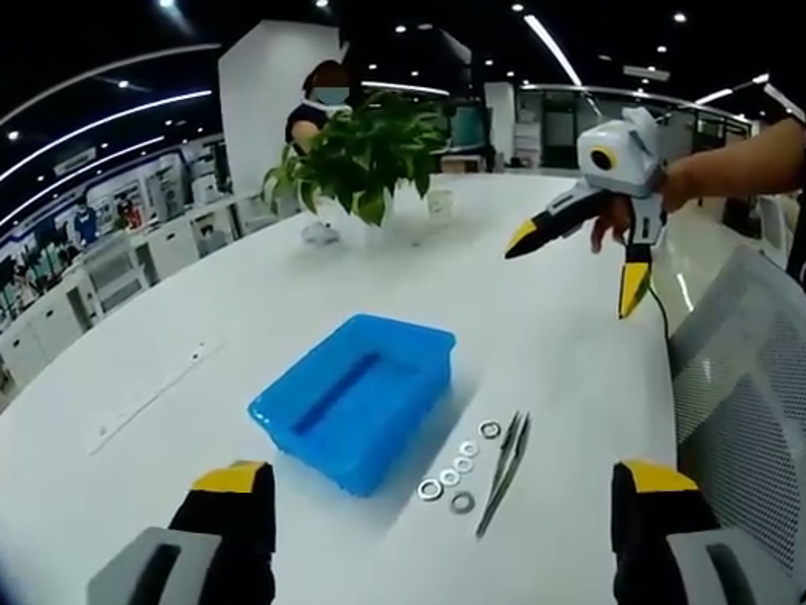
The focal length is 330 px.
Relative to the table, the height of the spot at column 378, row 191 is 12.9 cm.
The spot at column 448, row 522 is 0.0 cm above the table.
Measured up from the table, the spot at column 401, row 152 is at 20.0 cm.
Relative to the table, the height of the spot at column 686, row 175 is 20.5 cm.
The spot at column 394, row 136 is 23.4 cm above the table.
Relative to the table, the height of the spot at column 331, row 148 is 23.0 cm.
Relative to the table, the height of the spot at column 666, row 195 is 18.0 cm.
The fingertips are 12.0 cm off the table.
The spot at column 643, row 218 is 15.7 cm above the table.
